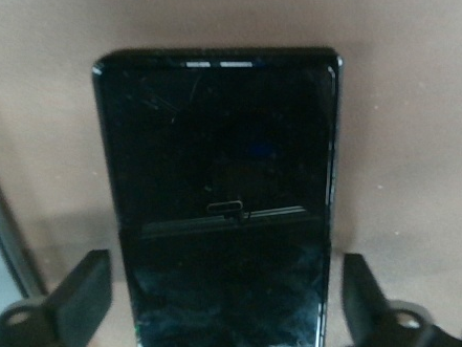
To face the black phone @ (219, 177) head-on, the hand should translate 0 centimeters left and 5 centimeters up.
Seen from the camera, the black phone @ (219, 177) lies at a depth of 12 centimeters.
